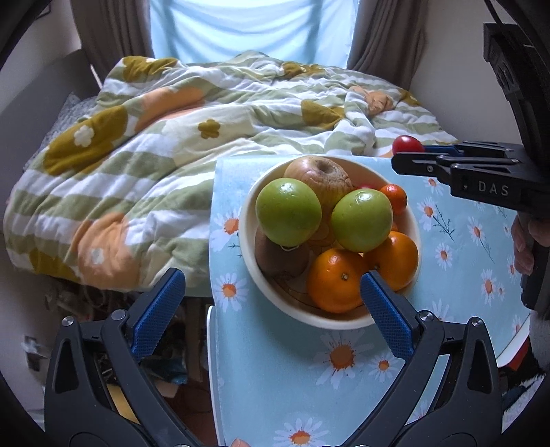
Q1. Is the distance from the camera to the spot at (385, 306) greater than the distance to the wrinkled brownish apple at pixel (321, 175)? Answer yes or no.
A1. no

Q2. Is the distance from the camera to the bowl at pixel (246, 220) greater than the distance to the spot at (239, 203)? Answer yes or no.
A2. no

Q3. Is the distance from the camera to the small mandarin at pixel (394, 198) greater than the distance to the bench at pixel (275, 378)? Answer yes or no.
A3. yes

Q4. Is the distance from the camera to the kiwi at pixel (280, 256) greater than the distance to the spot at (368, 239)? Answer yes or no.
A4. yes

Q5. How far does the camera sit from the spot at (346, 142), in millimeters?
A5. Along the camera's viewing axis, the spot at (346, 142) is 487 millimeters out.

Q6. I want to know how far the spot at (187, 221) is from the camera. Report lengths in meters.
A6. From the viewpoint of this photo, the spot at (187, 221) is 0.409 meters away.

